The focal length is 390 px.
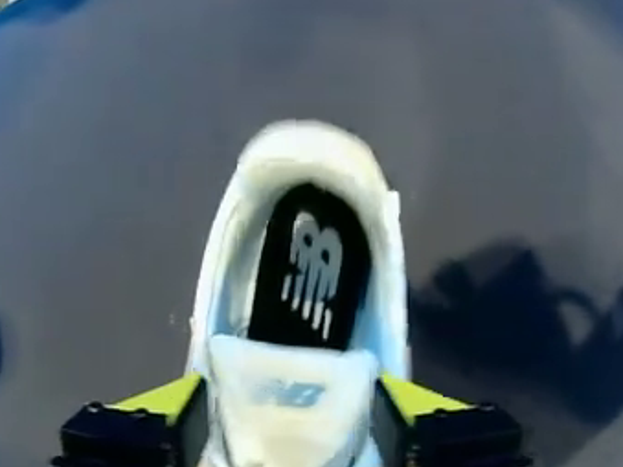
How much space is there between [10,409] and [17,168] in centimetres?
22.5

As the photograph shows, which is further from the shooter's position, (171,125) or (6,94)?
(6,94)

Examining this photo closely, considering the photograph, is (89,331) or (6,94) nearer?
(89,331)

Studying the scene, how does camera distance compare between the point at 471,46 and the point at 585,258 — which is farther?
the point at 471,46

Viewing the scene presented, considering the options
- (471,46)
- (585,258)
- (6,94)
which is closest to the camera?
(585,258)

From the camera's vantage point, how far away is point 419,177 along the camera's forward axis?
242 millimetres

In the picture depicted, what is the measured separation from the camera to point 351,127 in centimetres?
24.9

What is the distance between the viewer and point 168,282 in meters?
0.250

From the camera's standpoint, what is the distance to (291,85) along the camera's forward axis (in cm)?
25.6

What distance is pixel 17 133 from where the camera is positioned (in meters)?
0.277

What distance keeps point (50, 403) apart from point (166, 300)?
0.502ft

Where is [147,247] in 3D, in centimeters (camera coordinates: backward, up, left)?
(-25.3, -1.0, 11.3)

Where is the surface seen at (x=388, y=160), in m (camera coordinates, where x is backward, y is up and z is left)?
(-0.245, 0.047, -0.050)

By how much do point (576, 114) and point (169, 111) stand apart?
30.7 centimetres

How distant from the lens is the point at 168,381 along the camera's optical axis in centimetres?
24.2

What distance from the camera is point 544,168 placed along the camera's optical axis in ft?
0.770

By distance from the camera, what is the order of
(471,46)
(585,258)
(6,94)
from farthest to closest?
(6,94) > (471,46) > (585,258)

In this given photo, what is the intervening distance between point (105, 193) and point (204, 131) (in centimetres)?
9.0

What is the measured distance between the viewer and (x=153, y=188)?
257 millimetres

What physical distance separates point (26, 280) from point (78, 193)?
0.091m

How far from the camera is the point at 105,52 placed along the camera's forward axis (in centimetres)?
27.5

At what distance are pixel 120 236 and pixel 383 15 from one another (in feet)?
0.832

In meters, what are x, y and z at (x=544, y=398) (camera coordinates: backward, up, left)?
(-0.219, -0.115, -0.164)
